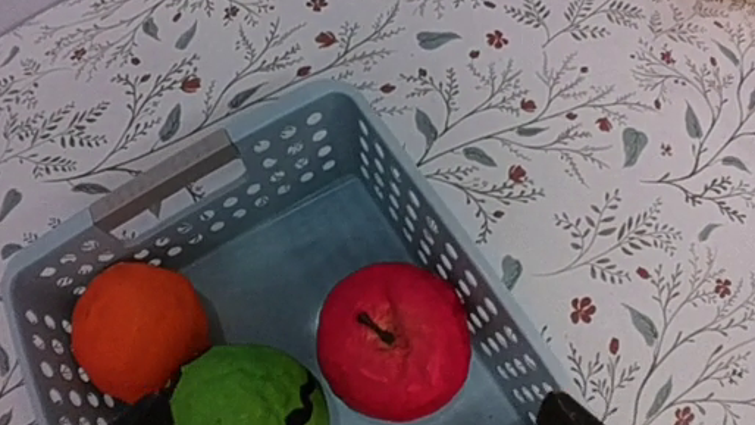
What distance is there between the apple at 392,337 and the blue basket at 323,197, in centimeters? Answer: 11.8 cm.
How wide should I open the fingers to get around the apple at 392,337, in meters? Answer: 0.066 m.
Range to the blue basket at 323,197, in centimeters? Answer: 30.3 cm.
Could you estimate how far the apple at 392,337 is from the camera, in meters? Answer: 0.204 m.
